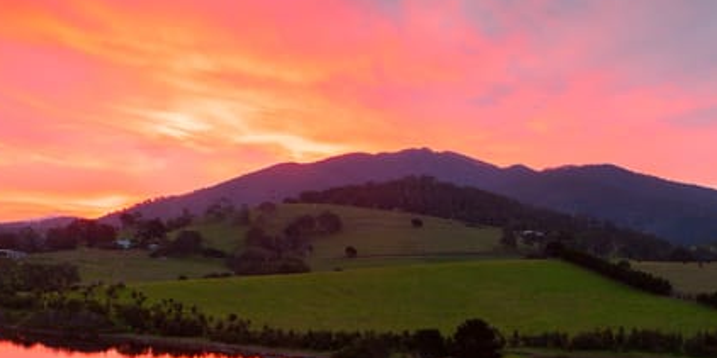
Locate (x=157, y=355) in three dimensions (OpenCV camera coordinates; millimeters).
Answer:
(-19020, 16691, 67962)

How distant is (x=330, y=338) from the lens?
70941mm

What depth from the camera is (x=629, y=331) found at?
247 feet

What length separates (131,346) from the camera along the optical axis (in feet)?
243

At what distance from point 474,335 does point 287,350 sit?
80.1 ft

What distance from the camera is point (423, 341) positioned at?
53.4m

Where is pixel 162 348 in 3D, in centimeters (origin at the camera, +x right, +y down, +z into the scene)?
(-1999, 1731, 7333)

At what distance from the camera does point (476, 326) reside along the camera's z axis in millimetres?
53132

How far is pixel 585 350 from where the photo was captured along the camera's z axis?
69862 mm

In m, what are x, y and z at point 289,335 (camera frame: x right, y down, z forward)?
(-7.00, 15.77, 73.66)

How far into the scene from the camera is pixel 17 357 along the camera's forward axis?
62.7m

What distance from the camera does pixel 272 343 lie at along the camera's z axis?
7333cm

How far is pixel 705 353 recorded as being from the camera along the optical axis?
68.7 m
